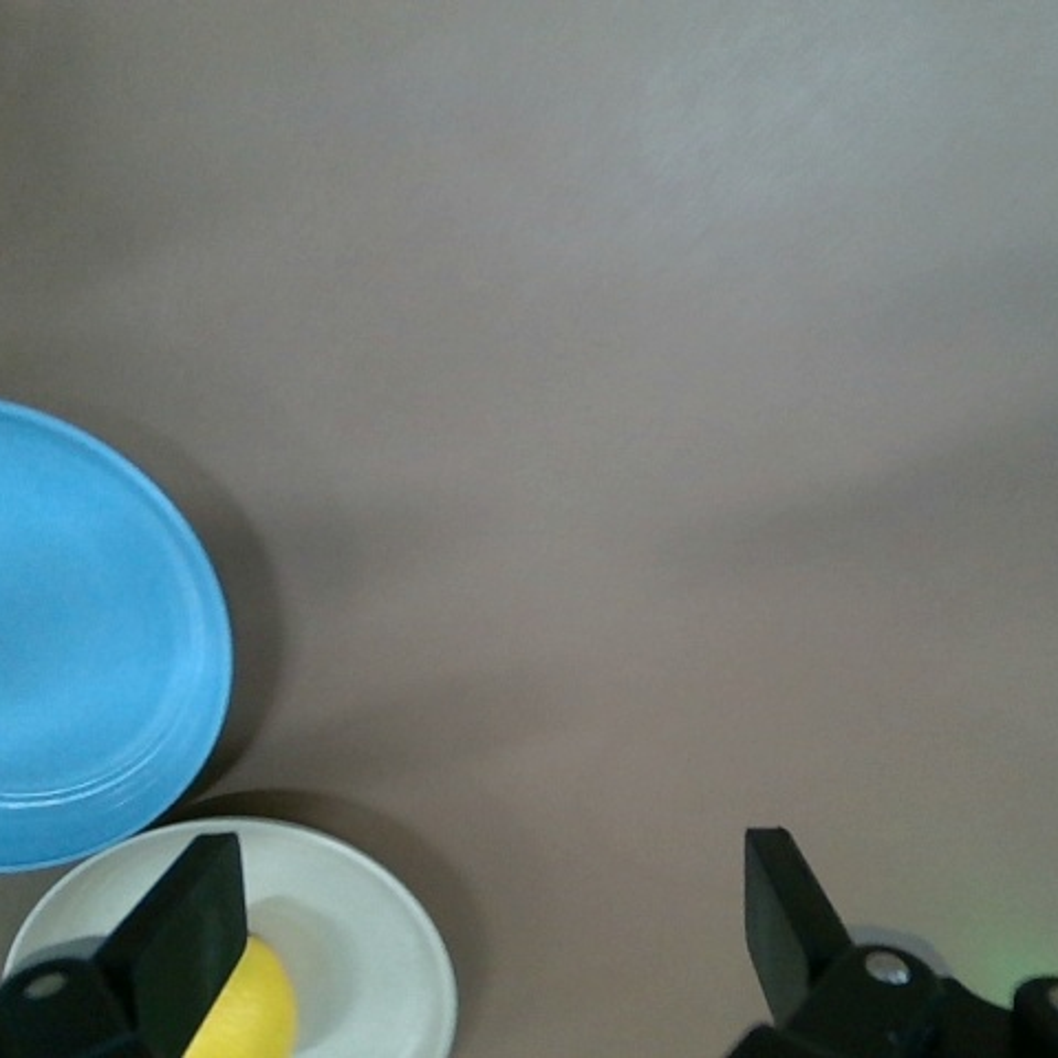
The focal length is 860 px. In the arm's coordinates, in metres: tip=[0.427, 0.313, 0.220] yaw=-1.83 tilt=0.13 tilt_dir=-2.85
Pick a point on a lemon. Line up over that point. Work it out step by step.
Lemon: at (250, 1023)
Going straight down, the gripper lands at: (486, 554)
Gap right in the picture ≈ -0.108 m
Gap up in the picture ≈ -0.191 m
Picture right, in the arm's axes = (cos(yaw), sin(yaw)) = (cos(-1.83), sin(-1.83)) = (-0.256, -0.967)
Picture up, in the arm's axes = (-sin(yaw), cos(yaw)) = (0.967, -0.256)
Move = gap right × picture right + gap up × picture up = -0.108 × (-0.256, -0.967) + (-0.191) × (0.967, -0.256) = (-0.157, 0.153) m
Goal = tip + move = (0.427, 0.313) + (-0.157, 0.153) = (0.270, 0.466) m
Length of the move = √((-0.157)² + 0.153²) = 0.219 m
Lined up before moving (within 0.02 m)? 0.219 ≥ 0.02, so no
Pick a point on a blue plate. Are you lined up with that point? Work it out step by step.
Blue plate: at (40, 644)
Going straight down, the gripper lands at: (486, 554)
Gap right in the picture ≈ -0.188 m
Gap up in the picture ≈ -0.029 m
Picture right, in the arm's axes = (cos(yaw), sin(yaw)) = (cos(-1.83), sin(-1.83)) = (-0.256, -0.967)
Picture up, in the arm's axes = (-sin(yaw), cos(yaw)) = (0.967, -0.256)
Move = gap right × picture right + gap up × picture up = -0.188 × (-0.256, -0.967) + (-0.029) × (0.967, -0.256) = (0.020, 0.189) m
Goal = tip + move = (0.427, 0.313) + (0.020, 0.189) = (0.447, 0.502) m
Length of the move = √(0.020² + 0.189²) = 0.190 m
Lined up (within 0.02 m)? 0.190 ≥ 0.02, so no
